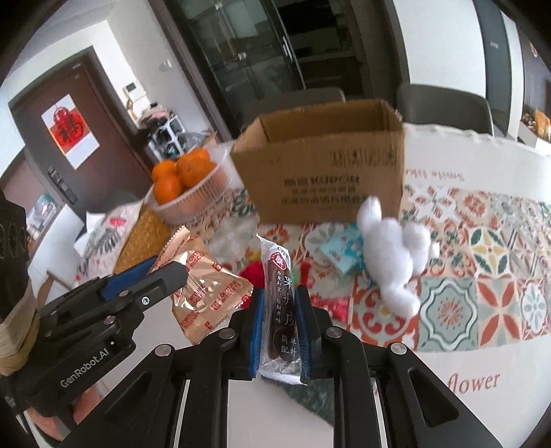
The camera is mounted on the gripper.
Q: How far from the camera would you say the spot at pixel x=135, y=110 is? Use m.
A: The z-distance from the camera to the spot at pixel x=135, y=110 is 1.356 m.
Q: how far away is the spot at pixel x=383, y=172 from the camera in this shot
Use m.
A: From the viewpoint of this photo, the spot at pixel x=383, y=172 is 0.227 m away.
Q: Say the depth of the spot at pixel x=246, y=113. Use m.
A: From the viewpoint of this photo, the spot at pixel x=246, y=113 is 0.660 m away.
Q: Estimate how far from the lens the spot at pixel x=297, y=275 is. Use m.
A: The z-distance from the camera to the spot at pixel x=297, y=275 is 0.300 m.
